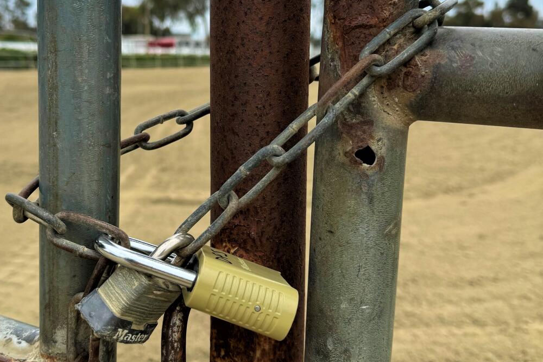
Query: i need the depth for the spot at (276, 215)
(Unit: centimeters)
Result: 47.2
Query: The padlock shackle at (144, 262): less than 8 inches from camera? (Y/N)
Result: N
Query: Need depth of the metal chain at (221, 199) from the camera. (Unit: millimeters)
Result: 407
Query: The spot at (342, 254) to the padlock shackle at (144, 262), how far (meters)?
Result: 0.091
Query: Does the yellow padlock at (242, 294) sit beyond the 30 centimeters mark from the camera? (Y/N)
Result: Y
